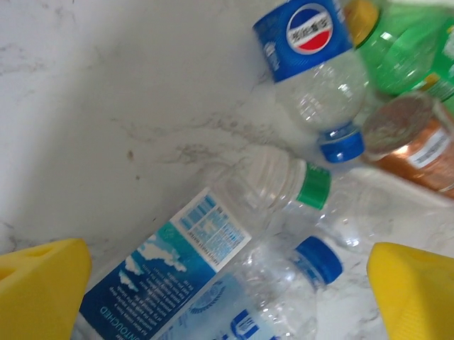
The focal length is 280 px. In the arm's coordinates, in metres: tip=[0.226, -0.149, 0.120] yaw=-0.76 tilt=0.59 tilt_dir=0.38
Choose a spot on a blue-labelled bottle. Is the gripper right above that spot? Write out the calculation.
Blue-labelled bottle: at (170, 276)
Going straight down, the gripper lands at: (200, 224)
Offset right in the picture ≈ -0.016 m
Offset up in the picture ≈ -0.027 m
Picture right, in the arm's axes = (cos(yaw), sin(yaw)) = (cos(-0.76), sin(-0.76)) = (0.725, -0.689)
Picture up, in the arm's axes = (-sin(yaw), cos(yaw)) = (0.689, 0.725)
Move = offset right · picture right + offset up · picture up = -0.016 · (0.725, -0.689) + (-0.027) · (0.689, 0.725) = (-0.030, -0.009) m
Target = tip + move = (0.226, -0.149) + (-0.030, -0.009) = (0.196, -0.158) m
Distance to move = √((-0.030)² + (-0.009)²) = 0.031 m
Lined up (within 0.02 m)? 0.031 ≥ 0.02, so no
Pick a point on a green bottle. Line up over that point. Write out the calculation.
Green bottle: at (411, 49)
Going straight down, the gripper lands at: (200, 224)
Offset right in the picture ≈ 0.149 m
Offset up in the picture ≈ 0.116 m
Picture right, in the arm's axes = (cos(yaw), sin(yaw)) = (cos(-0.76), sin(-0.76)) = (0.725, -0.689)
Picture up, in the arm's axes = (-sin(yaw), cos(yaw)) = (0.689, 0.725)
Move = offset right · picture right + offset up · picture up = 0.149 · (0.725, -0.689) + 0.116 · (0.689, 0.725) = (0.188, -0.019) m
Target = tip + move = (0.226, -0.149) + (0.188, -0.019) = (0.414, -0.168) m
Distance to move = √(0.188² + (-0.019)²) = 0.189 m
Lined up before the move (within 0.02 m)? 0.189 ≥ 0.02, so no
